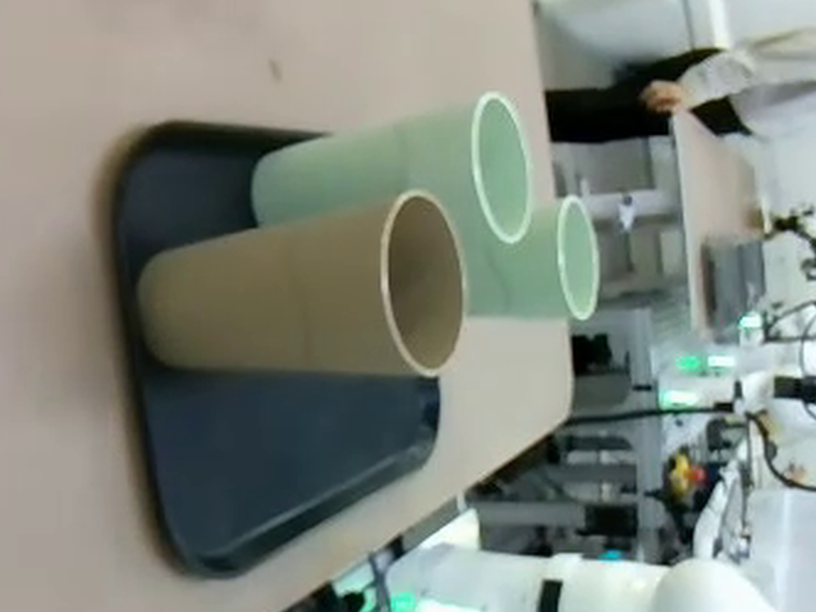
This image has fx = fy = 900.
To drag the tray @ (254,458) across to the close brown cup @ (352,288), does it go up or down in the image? up
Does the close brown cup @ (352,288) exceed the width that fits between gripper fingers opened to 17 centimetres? No.
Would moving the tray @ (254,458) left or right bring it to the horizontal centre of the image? right
